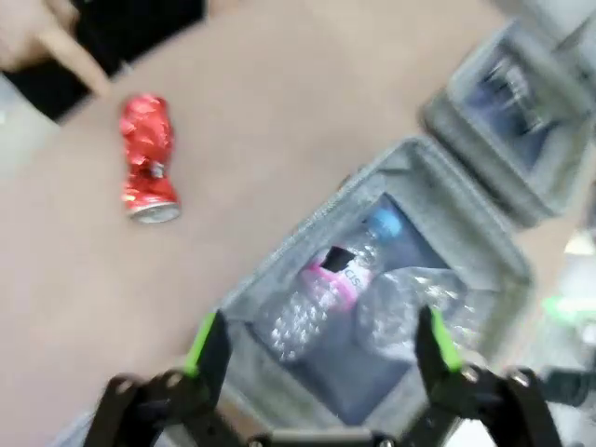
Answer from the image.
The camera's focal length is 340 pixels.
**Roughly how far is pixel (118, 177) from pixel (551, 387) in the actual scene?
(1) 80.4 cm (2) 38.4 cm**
1

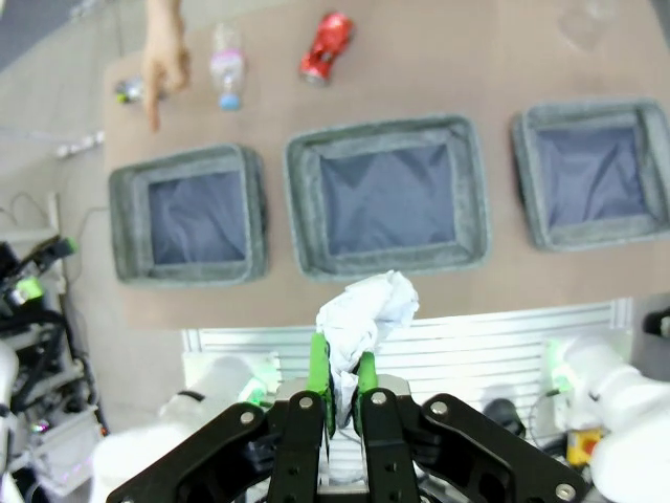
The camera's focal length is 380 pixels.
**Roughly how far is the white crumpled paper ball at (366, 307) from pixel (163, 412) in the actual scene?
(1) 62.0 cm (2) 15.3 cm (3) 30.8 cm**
1

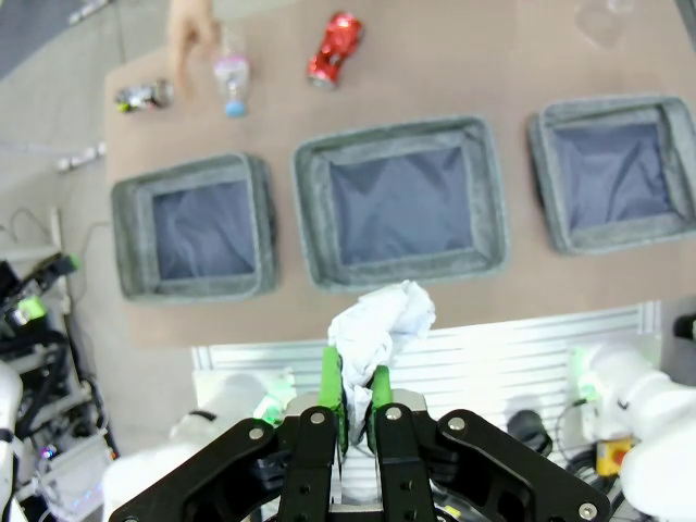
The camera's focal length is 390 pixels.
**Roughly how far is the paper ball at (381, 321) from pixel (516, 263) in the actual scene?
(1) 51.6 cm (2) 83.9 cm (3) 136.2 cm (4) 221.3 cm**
1

